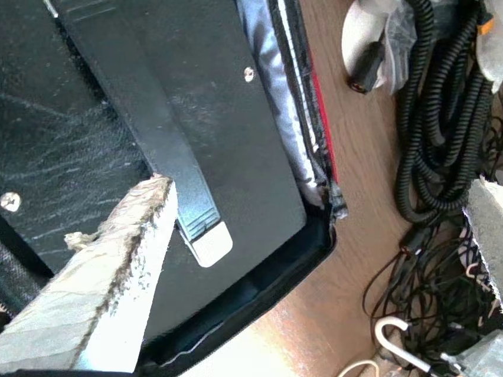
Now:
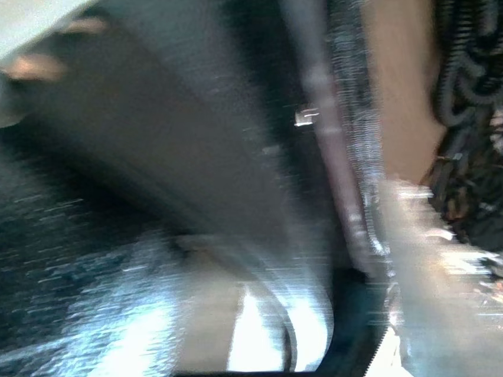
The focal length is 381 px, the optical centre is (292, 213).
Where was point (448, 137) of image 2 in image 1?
[411, 232]
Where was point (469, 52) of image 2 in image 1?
[425, 157]
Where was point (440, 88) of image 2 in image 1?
[400, 182]
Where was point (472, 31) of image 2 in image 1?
[423, 137]
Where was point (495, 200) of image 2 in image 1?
[462, 316]
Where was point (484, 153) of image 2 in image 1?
[449, 263]
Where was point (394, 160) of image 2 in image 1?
[356, 232]
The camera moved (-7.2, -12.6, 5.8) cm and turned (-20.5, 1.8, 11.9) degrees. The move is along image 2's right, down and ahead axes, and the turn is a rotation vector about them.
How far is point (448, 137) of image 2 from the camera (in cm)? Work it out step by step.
Same point in image 1: (411, 232)
Lens distortion: small
With the camera's turn undone = (411, 232) rotated by (20.5, -1.8, -11.9) degrees = (391, 68)
Shift in y = 68 − 137 = -69 px
Pixels from centre = 68 − 213 = -145 px
Depth = (focal length × move down − pixels from centre × move ahead) ÷ shift = (381 × (-12.6) − (-145) × 5.8) ÷ (-69) = (-4800.6 − (-841)) ÷ (-69) = -3959.6 ÷ (-69) = 57.4 cm
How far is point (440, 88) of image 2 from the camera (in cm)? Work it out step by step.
Same point in image 1: (400, 182)
Lens distortion: small
With the camera's turn undone = (400, 182) rotated by (20.5, -1.8, -11.9) degrees = (374, 12)
Shift in y = 12 − 88 = -76 px
Pixels from centre = 12 − 213 = -201 px
Depth = (focal length × move down − pixels from centre × move ahead) ÷ shift = (381 × (-12.6) − (-201) × 5.8) ÷ (-76) = (-4800.6 − (-1165.8)) ÷ (-76) = -3634.8 ÷ (-76) = 47.8 cm
